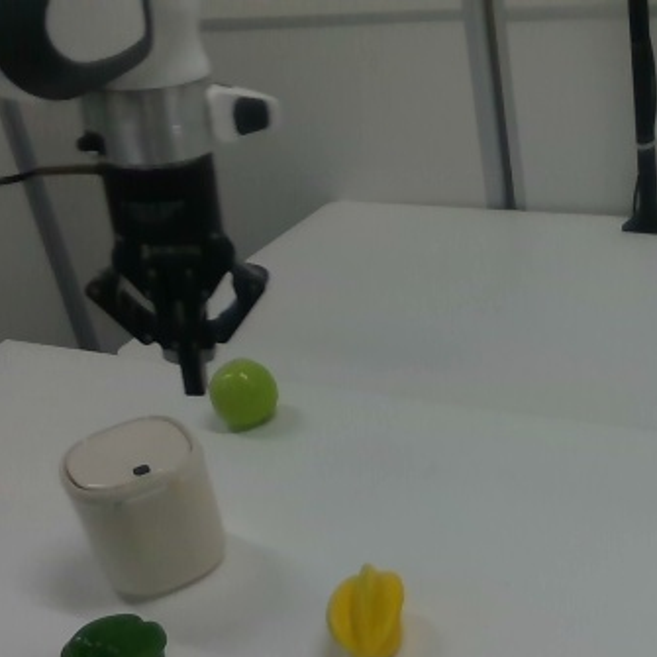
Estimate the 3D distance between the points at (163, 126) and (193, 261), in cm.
10.5
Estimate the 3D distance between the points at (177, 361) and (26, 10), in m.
0.290
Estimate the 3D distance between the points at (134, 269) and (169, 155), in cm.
10.2
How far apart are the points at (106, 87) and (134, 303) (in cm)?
16.4
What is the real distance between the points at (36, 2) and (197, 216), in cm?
18.6
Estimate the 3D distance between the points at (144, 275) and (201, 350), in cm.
6.9
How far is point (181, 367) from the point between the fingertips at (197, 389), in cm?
2.7
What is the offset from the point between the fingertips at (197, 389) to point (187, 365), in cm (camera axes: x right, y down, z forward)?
-0.2, -1.6, -2.3
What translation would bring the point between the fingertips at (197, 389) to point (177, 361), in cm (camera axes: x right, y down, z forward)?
-1.0, -1.9, -2.0
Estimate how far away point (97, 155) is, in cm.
77.7
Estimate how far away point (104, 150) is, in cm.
76.9
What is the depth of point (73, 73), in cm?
67.6
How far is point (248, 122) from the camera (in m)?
0.815
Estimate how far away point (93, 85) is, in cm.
70.0
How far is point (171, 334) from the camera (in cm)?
86.2
